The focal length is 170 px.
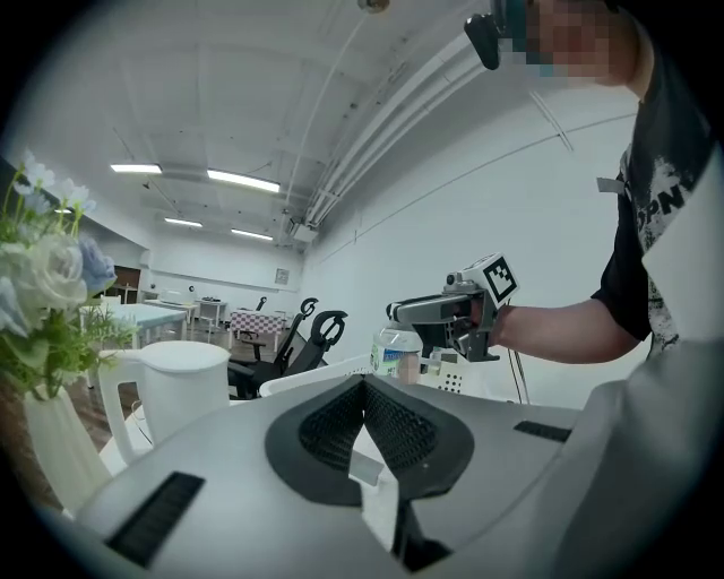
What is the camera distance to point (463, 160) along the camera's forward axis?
3.491 ft

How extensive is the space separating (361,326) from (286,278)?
4.708m

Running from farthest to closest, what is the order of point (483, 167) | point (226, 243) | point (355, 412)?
point (226, 243)
point (483, 167)
point (355, 412)

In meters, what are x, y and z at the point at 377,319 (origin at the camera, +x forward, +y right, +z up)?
(1.850, 0.170, -0.310)

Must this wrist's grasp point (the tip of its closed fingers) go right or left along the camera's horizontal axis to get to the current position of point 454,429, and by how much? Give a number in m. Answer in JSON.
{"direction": "right", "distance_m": 0.026}

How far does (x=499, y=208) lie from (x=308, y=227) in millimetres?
3879

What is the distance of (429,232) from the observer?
135.5 centimetres

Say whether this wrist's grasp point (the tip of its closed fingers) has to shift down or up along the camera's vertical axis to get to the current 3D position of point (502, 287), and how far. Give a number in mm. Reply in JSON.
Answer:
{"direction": "up", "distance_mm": 58}

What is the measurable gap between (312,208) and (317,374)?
3351 millimetres

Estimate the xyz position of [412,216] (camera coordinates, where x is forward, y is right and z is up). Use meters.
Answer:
(1.551, 0.492, 0.728)

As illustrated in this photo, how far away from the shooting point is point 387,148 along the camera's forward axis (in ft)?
4.826

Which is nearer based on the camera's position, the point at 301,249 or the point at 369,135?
the point at 369,135

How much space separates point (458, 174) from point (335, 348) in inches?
109.19

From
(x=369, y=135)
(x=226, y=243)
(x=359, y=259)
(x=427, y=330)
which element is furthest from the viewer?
(x=226, y=243)

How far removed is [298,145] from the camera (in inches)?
90.67

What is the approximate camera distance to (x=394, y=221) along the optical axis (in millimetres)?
1786

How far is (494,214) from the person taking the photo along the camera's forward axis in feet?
2.877

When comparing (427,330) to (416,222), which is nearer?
(427,330)

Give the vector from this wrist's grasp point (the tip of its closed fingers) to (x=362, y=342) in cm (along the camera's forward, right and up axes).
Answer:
(193.2, 0.3, -57.0)

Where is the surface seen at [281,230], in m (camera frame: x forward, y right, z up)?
(4.348, -2.232, 1.700)

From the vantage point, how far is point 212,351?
0.218 meters

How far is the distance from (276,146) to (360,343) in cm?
352.0

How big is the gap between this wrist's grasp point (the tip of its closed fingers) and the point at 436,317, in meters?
0.138

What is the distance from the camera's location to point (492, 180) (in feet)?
2.860

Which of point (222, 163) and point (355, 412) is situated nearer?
point (355, 412)

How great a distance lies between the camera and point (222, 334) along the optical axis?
3.931 meters

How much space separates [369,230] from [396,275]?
3.032 ft
